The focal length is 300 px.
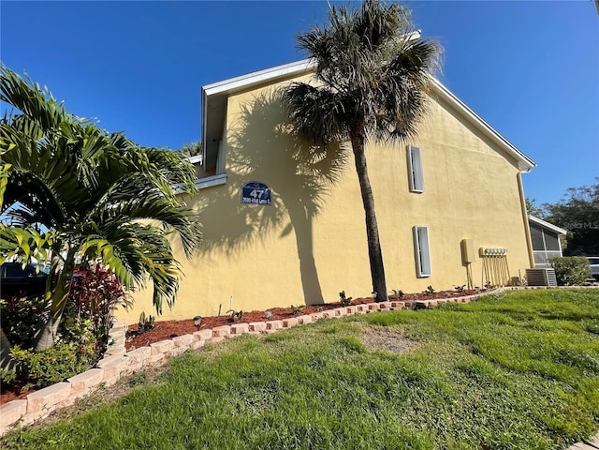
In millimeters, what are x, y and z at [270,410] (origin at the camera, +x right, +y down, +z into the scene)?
(-263, 1704, 2758)

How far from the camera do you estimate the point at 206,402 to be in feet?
9.37

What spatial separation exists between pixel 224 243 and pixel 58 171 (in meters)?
4.08

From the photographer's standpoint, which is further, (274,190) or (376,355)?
(274,190)

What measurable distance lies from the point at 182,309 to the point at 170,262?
9.85 feet

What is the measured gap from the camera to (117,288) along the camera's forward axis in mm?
4480

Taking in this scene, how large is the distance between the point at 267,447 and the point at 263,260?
5.34 meters

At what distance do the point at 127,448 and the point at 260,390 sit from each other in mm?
1244

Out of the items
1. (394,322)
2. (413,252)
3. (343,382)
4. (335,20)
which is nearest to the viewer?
(343,382)

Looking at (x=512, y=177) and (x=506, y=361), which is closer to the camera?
(x=506, y=361)

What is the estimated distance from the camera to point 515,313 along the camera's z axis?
6.49 meters

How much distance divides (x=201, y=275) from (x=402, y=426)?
527cm

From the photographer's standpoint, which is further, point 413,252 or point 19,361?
point 413,252

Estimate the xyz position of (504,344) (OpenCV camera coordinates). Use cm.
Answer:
(308, 179, 449)

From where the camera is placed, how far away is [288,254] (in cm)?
782

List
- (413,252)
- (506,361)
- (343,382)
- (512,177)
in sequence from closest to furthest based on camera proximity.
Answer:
(343,382) → (506,361) → (413,252) → (512,177)

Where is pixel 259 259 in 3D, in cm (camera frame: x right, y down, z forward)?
(-99, 85, 745)

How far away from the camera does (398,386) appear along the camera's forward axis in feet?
10.4

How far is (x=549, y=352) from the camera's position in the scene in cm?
421

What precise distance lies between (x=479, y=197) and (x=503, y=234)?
5.98 ft

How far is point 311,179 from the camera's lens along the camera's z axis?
28.0 feet

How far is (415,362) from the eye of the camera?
12.3ft

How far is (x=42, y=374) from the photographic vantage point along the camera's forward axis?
3.14m
